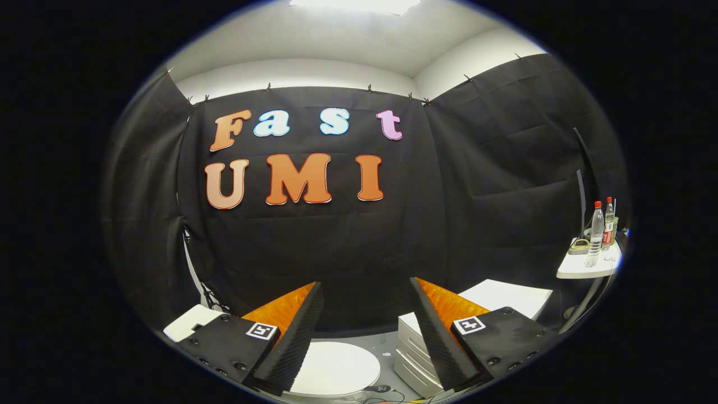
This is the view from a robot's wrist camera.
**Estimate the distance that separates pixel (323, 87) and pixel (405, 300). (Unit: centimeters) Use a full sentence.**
A straight line from pixel (323, 87) to pixel (405, 300) would be 199.9 cm long.

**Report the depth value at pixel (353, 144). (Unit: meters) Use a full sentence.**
The estimated depth of pixel (353, 144) from the camera is 1.146 m.

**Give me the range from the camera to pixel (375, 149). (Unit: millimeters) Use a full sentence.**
Pixel (375, 149) sits 1190 mm from the camera.

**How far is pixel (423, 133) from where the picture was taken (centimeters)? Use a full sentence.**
Pixel (423, 133) lies at roughly 130.7 cm from the camera.

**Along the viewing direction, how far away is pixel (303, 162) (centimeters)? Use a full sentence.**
Along the camera's viewing axis, pixel (303, 162) is 104.9 cm out.

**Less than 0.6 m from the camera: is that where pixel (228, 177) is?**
no

